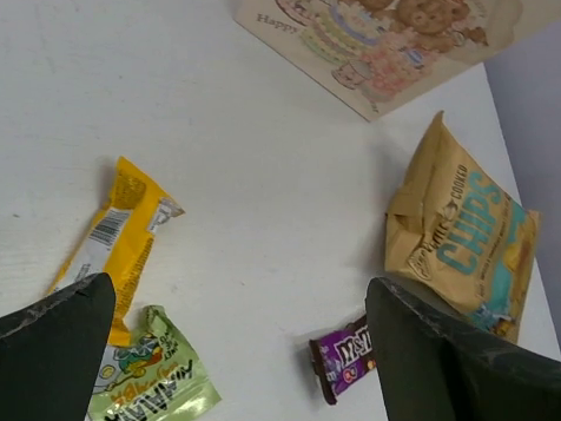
**Question:** Which would the camera see as farther away: the spot at (481, 178) or the spot at (378, 302)?
**Answer:** Measured from the camera, the farther of the spot at (481, 178) and the spot at (378, 302) is the spot at (481, 178).

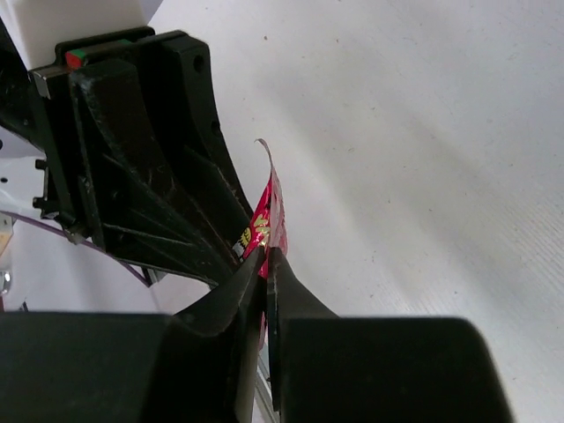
**Question:** Which would the camera see as farther away: the spot at (98, 62) or the spot at (351, 88)?
**Answer:** Measured from the camera, the farther of the spot at (98, 62) and the spot at (351, 88) is the spot at (351, 88).

